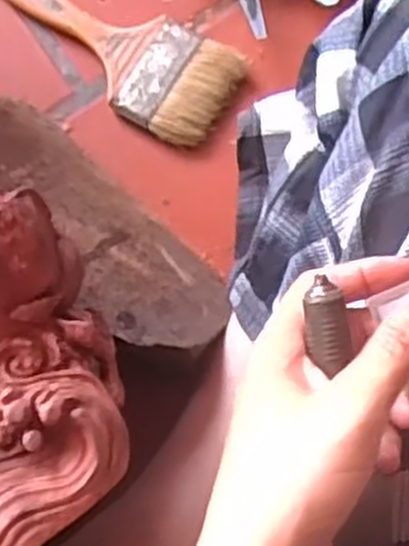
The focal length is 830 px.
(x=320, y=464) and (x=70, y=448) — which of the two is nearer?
(x=320, y=464)

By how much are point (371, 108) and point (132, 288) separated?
154 millimetres

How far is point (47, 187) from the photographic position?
470 millimetres

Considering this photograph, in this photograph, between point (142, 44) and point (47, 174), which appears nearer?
point (47, 174)

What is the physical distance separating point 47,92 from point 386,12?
23.9cm

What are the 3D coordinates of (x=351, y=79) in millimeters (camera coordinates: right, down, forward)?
(73, -96, 418)

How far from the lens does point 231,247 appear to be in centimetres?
52.6

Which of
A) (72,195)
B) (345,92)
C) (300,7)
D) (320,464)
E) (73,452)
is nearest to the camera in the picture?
(320,464)

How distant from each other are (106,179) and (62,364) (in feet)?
0.681

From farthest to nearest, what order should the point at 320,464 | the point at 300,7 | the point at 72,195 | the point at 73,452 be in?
1. the point at 300,7
2. the point at 72,195
3. the point at 73,452
4. the point at 320,464

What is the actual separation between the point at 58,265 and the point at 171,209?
0.661 ft

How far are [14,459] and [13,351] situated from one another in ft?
0.138

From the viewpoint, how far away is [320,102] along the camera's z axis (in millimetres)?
428

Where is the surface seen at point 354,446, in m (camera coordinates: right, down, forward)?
(0.049, 0.057, 0.267)

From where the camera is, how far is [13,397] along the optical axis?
12.57 inches

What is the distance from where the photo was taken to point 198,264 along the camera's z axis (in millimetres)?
514

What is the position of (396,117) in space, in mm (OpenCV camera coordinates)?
(90, -72, 392)

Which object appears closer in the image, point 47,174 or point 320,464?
point 320,464

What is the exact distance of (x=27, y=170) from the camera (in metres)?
0.470

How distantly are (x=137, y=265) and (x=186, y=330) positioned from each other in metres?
0.049

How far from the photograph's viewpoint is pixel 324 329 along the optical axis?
0.304m

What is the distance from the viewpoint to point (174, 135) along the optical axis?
538mm

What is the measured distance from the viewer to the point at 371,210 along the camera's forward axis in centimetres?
39.0
